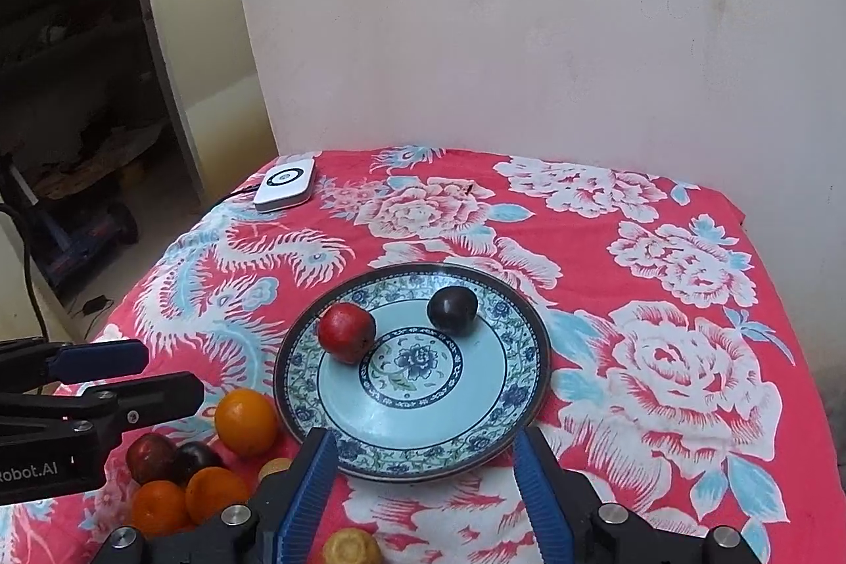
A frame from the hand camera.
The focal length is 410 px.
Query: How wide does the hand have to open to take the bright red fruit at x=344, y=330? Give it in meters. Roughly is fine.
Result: 0.03 meters
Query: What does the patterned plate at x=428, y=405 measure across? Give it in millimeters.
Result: 145 millimeters
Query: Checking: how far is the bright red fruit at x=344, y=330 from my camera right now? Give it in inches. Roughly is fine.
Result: 8 inches
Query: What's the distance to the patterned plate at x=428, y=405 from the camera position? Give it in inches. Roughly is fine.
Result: 8 inches
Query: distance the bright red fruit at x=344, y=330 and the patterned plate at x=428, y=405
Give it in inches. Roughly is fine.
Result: 2 inches
